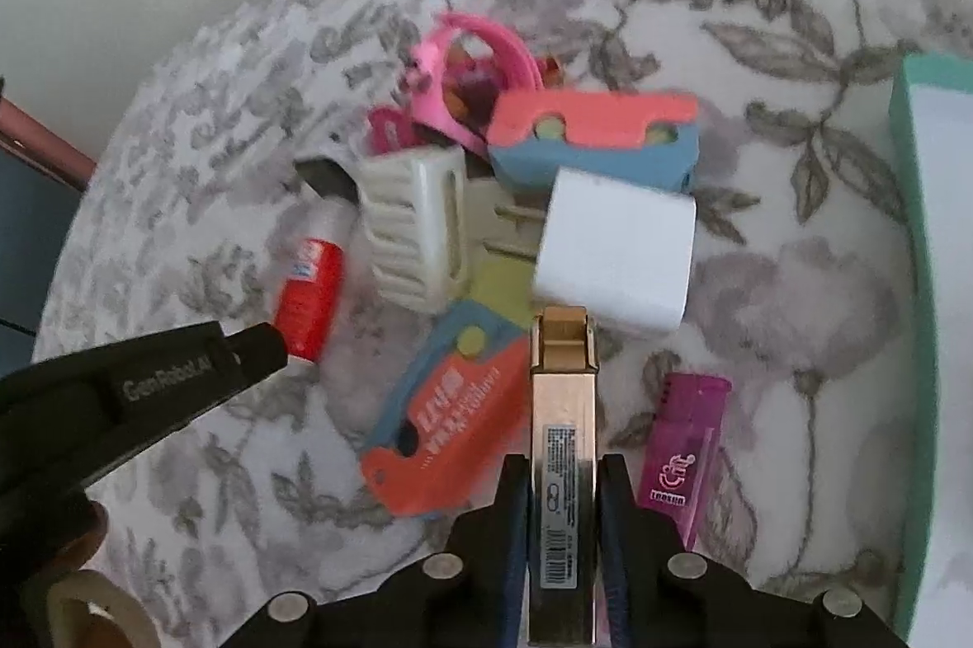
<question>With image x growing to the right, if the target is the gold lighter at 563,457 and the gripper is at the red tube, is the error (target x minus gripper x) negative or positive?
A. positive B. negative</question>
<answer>A</answer>
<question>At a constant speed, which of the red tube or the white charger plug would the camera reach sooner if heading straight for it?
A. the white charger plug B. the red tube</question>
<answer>A</answer>
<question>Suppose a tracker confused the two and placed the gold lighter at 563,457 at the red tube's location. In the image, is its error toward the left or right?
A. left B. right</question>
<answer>A</answer>
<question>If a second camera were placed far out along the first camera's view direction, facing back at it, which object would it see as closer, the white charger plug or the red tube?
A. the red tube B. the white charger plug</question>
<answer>A</answer>
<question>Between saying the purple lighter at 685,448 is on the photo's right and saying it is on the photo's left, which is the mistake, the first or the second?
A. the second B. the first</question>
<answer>A</answer>
